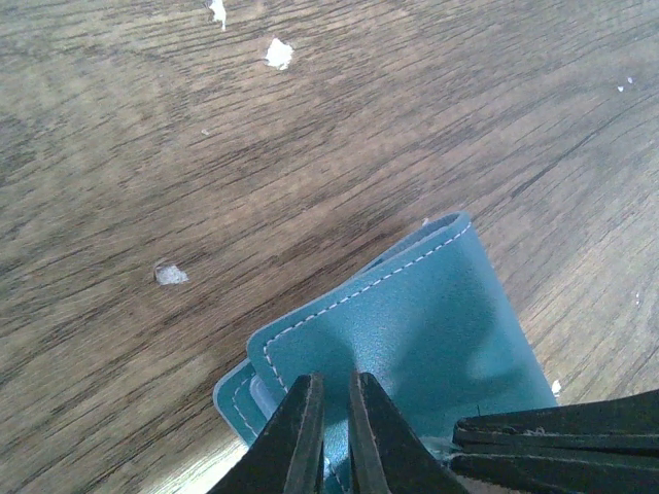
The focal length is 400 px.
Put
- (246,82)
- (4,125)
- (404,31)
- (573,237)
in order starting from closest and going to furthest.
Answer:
(4,125)
(246,82)
(404,31)
(573,237)

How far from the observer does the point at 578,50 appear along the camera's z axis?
0.159 meters

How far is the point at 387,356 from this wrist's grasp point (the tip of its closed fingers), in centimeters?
1.6

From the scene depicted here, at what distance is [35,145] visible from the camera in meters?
0.083

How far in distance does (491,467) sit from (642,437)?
26 millimetres

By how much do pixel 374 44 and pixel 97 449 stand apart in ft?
0.416

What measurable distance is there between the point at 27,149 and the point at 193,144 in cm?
3.3

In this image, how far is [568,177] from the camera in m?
0.156

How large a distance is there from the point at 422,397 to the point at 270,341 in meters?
0.042

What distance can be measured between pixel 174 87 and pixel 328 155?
0.042m

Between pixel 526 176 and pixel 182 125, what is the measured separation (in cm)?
11.8

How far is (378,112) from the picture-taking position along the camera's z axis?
0.119 meters

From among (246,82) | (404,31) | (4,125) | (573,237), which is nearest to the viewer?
(4,125)

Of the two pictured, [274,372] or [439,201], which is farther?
[439,201]

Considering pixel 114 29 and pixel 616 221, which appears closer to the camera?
pixel 114 29

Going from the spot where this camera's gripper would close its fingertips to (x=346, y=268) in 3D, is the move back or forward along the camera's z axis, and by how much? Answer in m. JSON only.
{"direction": "forward", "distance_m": 0.020}

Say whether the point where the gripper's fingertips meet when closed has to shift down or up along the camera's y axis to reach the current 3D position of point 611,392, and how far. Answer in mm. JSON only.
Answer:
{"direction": "down", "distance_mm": 25}

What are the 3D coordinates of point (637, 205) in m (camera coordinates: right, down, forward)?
(0.135, -0.020, 0.176)

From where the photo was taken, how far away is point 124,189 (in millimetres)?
91

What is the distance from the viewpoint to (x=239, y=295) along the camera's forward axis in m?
0.102

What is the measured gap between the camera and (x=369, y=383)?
0.084m

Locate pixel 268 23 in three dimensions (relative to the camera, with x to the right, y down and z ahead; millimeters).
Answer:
(-17, -60, 105)

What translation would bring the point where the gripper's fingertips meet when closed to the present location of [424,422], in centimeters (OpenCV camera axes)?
(2.3, 0.9, 0.7)

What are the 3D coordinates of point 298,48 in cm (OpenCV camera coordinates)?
(-1.0, -5.4, 10.8)

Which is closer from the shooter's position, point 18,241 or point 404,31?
point 18,241

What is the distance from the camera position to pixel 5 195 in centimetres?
8.1

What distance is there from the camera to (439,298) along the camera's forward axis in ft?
0.341
